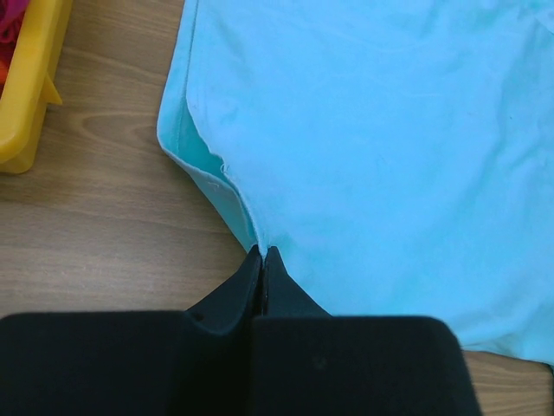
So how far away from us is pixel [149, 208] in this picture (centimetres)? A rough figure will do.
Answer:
23 cm
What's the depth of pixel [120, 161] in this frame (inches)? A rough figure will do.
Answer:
9 in
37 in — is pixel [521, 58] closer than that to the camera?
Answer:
yep
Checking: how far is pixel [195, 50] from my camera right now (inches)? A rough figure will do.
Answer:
11 in
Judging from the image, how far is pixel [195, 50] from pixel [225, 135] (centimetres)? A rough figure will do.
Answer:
8 cm
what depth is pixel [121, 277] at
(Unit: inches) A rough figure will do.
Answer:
8 in
